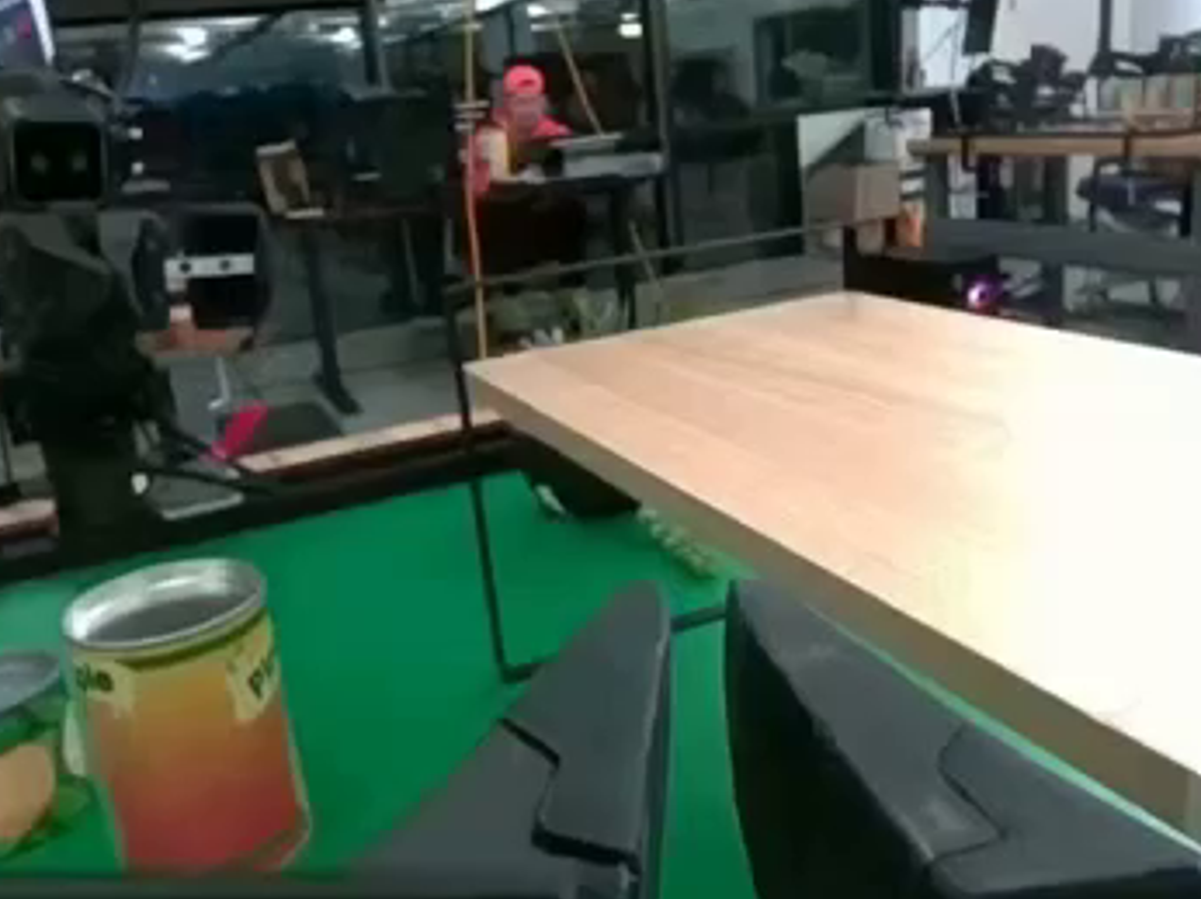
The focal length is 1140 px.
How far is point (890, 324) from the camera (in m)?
0.48
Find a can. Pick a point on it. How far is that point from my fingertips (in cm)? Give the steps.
Where the fingertips would meet: at (719, 651), depth ≈ 10.9 cm
Can: at (171, 629), depth ≈ 38.2 cm
Ahead = object depth - fingertip depth = 38.2 - 10.9 = 27.3 cm
Right of the fingertips ≈ -15.9 cm
Down from the fingertips ≈ 3.9 cm
Straight-line distance = √(ahead² + right² + down²) = √(27.3² + (-15.9)² + 3.9²) = 31.8 cm
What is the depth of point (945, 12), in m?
4.37
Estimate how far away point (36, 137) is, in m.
0.55
